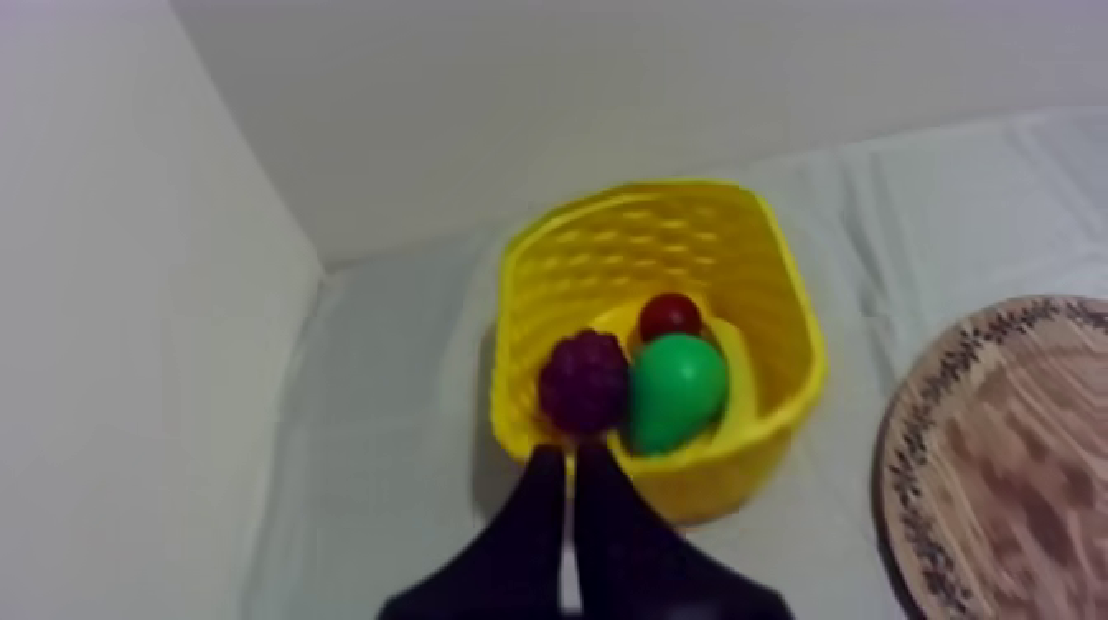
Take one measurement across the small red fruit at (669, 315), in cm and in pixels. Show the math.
Real size ≈ 4.4 cm
Opposite edges: (639, 319), (698, 312)
Apparent size = √((698 − 639)² + (319 − 312)²) = 59 px
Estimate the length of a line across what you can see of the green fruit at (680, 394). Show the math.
Real size ≈ 6.2 cm
Opposite edges: (632, 394), (726, 394)
Apparent size = 726 − 632 = 94 px
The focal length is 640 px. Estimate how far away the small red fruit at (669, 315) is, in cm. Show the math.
Distance = focal length × real size / apparent size = 640 × 4.4 / 59 = 47.7 cm
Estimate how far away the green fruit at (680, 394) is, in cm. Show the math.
Distance = focal length × real size / apparent size = 640 × 6.2 / 94 = 42.2 cm
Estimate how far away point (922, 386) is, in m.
0.380
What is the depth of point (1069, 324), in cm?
36.1
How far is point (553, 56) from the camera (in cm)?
54.7
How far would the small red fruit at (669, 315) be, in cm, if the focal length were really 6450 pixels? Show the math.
Distance = focal length × real size / apparent size = 6450 × 4.4 / 59 = 481.0 cm
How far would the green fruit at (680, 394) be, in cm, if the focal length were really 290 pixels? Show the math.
Distance = focal length × real size / apparent size = 290 × 6.2 / 94 = 19.1 cm
